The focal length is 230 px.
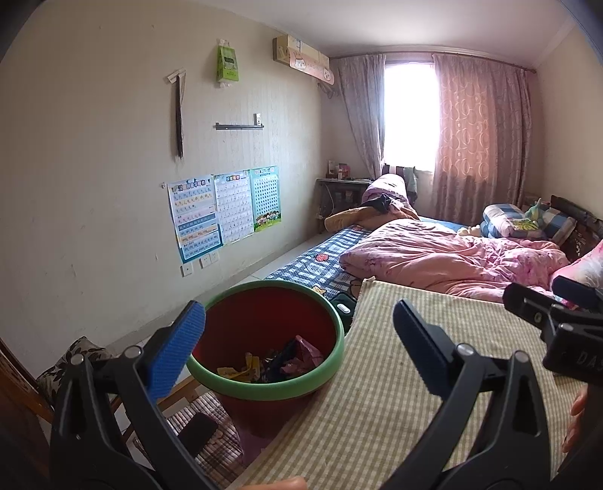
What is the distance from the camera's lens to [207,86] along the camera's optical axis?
4.396 feet

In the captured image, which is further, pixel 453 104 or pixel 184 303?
pixel 453 104

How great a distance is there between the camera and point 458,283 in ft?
2.720

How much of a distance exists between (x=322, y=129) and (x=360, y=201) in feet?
3.456

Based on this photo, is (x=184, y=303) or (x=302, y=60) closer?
(x=184, y=303)

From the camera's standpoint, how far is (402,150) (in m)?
2.520

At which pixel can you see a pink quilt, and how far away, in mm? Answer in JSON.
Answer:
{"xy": [453, 257], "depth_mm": 922}

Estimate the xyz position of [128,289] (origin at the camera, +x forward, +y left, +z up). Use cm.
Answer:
(115.8, 109.4, -33.6)

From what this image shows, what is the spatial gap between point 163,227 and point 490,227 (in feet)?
8.066

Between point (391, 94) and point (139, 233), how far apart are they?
9.736 ft

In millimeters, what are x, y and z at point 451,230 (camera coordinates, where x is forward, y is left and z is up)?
(1277, -981, 42)

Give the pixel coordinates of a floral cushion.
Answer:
(81, 350)

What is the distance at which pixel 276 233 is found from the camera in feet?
7.743

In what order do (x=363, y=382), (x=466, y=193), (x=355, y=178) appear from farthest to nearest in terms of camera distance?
1. (x=355, y=178)
2. (x=466, y=193)
3. (x=363, y=382)

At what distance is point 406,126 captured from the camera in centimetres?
239.1

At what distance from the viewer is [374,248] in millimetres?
1114

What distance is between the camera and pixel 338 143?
9.573 ft

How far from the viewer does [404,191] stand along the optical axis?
234.1 cm

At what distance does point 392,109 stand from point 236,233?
2.327m
